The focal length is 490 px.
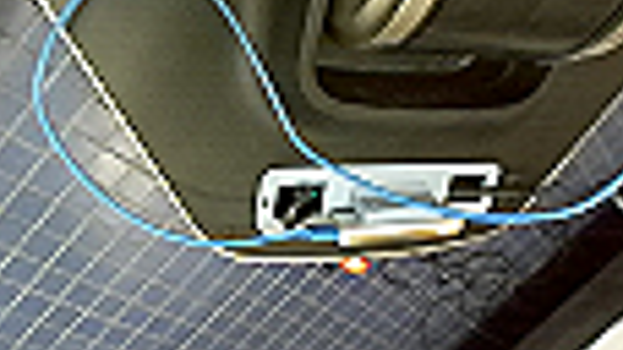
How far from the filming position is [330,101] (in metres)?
0.324

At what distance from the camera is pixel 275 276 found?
2.836 feet

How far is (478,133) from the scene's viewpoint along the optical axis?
424mm

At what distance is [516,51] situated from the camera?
12.49 inches

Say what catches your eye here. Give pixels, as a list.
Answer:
- blue cable (62, 24)

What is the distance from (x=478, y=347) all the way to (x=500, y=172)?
3.052ft

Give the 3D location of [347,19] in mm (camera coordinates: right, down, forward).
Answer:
(19, -88, 284)

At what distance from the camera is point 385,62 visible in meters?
0.404

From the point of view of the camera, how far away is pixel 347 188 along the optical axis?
387mm

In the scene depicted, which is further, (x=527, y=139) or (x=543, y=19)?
(x=527, y=139)

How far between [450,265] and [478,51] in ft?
2.616

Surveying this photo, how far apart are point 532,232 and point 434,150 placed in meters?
0.787

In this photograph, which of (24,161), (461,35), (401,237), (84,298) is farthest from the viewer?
(84,298)

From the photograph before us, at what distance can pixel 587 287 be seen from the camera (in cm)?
101.8

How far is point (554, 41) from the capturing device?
313 mm

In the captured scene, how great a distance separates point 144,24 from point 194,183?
0.361 feet

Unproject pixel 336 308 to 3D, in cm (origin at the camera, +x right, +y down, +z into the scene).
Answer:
(4.7, 26.6, 97.2)
